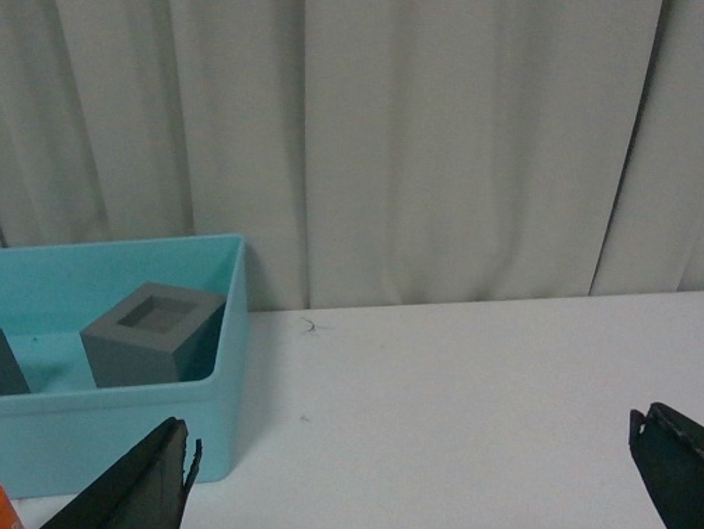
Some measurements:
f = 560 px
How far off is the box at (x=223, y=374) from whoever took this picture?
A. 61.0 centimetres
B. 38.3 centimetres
B
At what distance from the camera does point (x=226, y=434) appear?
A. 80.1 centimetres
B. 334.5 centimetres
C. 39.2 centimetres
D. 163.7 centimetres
C
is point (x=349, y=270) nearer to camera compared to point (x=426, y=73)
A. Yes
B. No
B
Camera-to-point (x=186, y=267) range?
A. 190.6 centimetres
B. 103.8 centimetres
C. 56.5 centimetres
C
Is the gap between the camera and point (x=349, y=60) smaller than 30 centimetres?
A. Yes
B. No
B
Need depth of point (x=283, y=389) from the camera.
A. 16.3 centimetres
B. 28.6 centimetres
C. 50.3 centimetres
C
